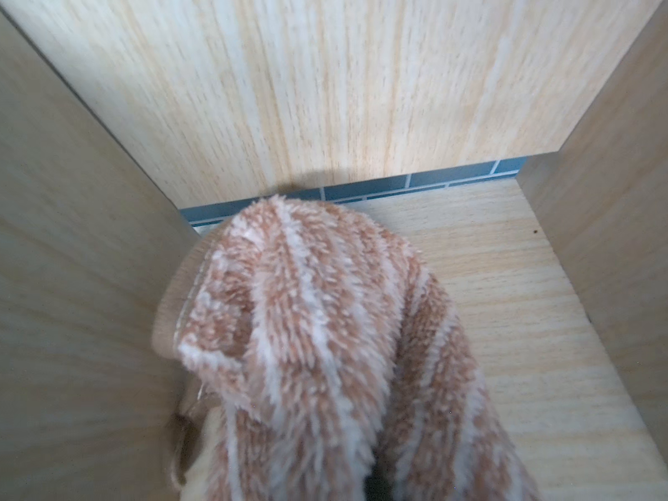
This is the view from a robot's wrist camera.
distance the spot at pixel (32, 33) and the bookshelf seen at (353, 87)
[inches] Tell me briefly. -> Roughly 3.4 in in a straight line.
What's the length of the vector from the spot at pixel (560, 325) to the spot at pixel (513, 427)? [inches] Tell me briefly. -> approx 1.8 in
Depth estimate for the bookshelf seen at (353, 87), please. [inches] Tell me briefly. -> About 3.7 in.
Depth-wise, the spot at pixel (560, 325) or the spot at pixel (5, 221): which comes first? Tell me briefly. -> Should be the spot at pixel (5, 221).
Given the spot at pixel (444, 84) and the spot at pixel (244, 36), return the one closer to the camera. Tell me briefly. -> Looks like the spot at pixel (244, 36).
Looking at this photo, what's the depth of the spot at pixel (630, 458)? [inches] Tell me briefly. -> The camera is 4.0 in from the spot at pixel (630, 458).
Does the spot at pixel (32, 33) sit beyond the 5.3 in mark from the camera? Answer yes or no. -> no
